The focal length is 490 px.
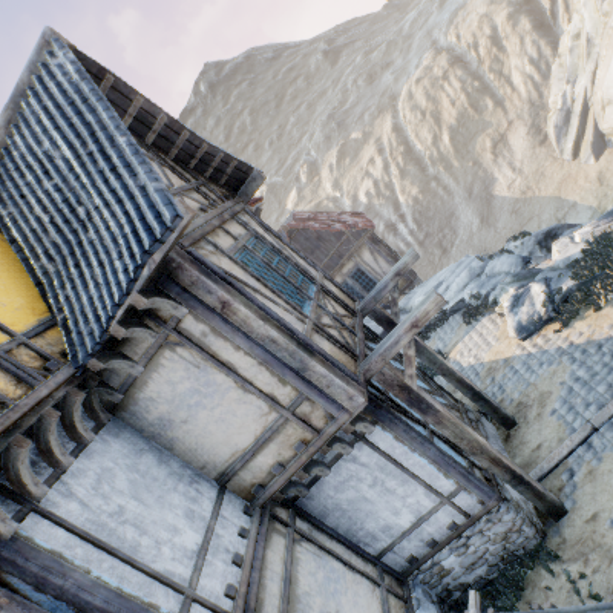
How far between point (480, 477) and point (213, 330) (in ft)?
15.6

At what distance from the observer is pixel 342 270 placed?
22.3 metres

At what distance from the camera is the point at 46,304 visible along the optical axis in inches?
259

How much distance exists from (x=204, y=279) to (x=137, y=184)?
1.25 m

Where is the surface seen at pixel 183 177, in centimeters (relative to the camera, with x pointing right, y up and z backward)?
(-196, 206, -837)

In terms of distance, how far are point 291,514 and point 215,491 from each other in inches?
53.1

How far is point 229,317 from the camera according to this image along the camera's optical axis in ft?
19.8

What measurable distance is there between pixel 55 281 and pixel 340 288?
4.93 m

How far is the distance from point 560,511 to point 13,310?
813 cm

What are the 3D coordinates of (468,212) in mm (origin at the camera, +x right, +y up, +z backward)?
(14632, 8323, -43857)

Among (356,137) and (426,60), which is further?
(356,137)

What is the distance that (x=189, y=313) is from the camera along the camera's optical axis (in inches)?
236

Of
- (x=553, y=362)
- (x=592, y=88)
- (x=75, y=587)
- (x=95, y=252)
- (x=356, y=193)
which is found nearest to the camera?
(x=75, y=587)

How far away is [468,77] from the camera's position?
50.7 meters

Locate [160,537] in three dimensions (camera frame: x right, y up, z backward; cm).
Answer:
(-161, -257, -538)

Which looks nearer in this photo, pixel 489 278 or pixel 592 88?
pixel 489 278

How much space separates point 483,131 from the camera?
46.5 metres

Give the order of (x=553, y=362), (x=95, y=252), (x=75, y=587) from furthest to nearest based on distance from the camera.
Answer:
1. (x=553, y=362)
2. (x=95, y=252)
3. (x=75, y=587)

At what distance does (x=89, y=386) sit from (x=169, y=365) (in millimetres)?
961

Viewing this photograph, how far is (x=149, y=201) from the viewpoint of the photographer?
5544mm

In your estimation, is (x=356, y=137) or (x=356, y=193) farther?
(x=356, y=137)

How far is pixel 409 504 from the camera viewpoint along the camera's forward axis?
7.36m

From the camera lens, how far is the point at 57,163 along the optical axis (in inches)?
269
